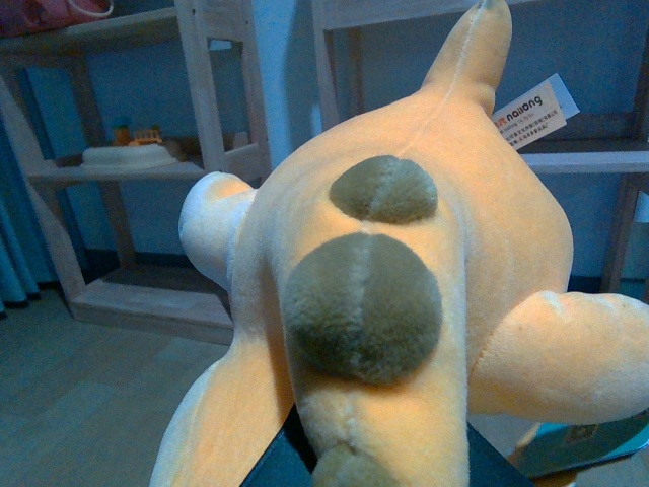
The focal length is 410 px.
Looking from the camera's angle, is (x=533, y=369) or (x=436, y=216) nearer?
(x=436, y=216)

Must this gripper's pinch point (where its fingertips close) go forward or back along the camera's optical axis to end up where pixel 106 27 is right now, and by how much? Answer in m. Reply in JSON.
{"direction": "forward", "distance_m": 0.744}

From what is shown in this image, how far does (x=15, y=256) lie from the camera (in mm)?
1333

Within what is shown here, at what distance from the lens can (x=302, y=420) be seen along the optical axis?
0.062 m

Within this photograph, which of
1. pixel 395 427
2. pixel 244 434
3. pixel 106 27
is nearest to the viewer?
pixel 395 427

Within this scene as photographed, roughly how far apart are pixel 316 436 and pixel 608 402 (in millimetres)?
100

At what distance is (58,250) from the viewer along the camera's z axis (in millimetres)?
1242

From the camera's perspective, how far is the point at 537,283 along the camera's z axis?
12.5 centimetres

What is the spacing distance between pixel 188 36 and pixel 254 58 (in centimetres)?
20.3

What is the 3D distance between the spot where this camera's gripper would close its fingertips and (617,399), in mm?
79

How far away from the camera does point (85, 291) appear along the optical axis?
1319mm

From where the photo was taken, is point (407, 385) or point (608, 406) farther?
point (608, 406)

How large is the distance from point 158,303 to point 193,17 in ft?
2.596

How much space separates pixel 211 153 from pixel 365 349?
2.733ft

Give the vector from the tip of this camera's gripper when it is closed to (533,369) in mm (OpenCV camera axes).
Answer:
(51, 12, 12)

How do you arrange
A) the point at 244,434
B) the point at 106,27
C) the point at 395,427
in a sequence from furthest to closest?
the point at 106,27, the point at 244,434, the point at 395,427

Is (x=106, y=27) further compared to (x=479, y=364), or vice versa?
(x=106, y=27)

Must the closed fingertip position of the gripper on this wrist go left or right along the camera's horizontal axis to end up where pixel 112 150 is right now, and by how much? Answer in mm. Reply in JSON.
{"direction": "left", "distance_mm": 531}

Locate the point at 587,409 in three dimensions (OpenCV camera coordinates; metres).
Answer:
(0.075, 0.046, 0.114)

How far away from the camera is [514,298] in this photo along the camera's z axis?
119 mm

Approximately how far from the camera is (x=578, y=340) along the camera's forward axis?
11.4 cm

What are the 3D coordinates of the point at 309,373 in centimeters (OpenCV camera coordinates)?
(-0.2, 1.9, 6.1)

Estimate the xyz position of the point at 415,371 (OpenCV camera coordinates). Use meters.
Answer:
(0.013, 0.018, 0.059)

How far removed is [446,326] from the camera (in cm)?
6.4

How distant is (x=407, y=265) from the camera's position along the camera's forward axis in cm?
6.3
